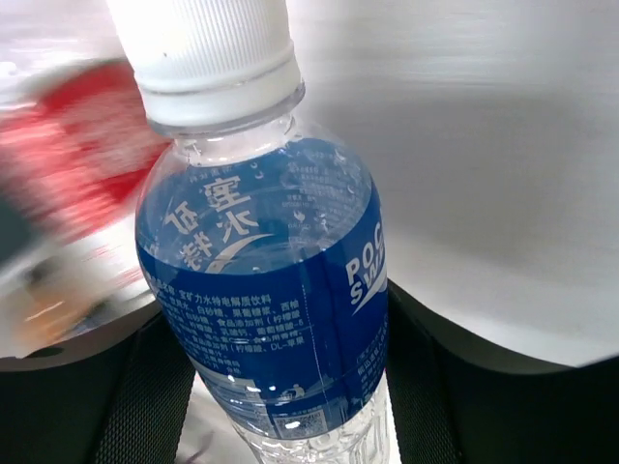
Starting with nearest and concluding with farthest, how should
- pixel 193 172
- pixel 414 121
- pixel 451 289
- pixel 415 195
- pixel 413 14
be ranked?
pixel 193 172
pixel 413 14
pixel 414 121
pixel 415 195
pixel 451 289

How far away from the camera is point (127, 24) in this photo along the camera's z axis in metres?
0.065

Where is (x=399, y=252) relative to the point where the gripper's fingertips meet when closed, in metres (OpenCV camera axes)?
(0.048, -0.010, 0.025)

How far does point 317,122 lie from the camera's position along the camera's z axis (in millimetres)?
146

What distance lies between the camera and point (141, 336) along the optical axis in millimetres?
87

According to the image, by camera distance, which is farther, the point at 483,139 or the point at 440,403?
the point at 483,139

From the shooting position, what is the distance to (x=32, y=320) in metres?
0.405

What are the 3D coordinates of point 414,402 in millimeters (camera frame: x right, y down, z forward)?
(26, 41, 93)

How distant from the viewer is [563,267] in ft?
0.470

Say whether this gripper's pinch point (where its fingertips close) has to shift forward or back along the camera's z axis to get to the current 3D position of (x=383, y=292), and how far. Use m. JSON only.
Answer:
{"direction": "back", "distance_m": 0.053}

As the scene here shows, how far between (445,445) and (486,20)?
106 mm

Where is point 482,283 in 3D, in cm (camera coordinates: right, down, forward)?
(7.6, 2.0, 16.6)

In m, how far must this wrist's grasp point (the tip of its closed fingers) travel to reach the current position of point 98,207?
0.083

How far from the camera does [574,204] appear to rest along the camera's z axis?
126mm

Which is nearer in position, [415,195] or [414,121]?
[414,121]

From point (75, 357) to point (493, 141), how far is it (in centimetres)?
12.8

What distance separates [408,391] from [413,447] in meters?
0.013

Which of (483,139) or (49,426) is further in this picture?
(483,139)

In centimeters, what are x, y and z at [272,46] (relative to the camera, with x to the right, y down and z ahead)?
(-0.7, -3.6, 7.0)

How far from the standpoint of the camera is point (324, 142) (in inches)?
3.40

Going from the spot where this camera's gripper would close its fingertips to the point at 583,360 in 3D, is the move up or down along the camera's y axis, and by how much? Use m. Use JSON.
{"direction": "down", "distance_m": 0.039}

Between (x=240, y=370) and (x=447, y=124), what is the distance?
0.100 metres

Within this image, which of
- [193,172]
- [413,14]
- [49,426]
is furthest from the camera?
[413,14]

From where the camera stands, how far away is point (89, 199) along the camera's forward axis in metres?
0.149

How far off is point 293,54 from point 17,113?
114 millimetres

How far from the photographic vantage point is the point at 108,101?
0.150 m

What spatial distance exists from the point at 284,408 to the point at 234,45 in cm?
8.3
